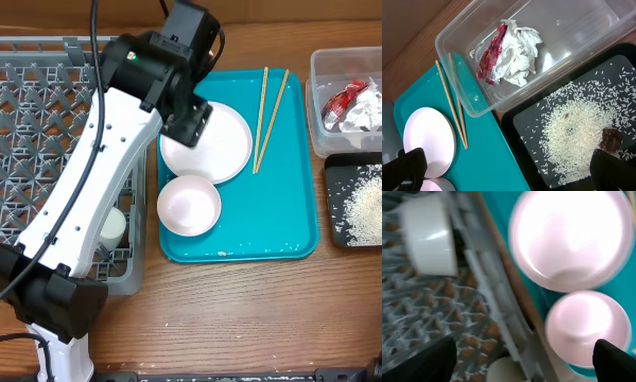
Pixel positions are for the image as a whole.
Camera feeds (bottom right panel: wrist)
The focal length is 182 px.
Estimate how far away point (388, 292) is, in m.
0.363
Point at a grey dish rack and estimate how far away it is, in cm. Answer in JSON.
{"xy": [391, 309], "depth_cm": 36.8}
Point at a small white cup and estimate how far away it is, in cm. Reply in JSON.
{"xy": [430, 233], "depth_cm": 20.9}
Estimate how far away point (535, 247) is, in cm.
31.0
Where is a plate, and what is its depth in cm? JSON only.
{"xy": [573, 233], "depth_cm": 29.7}
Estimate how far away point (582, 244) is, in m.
0.296
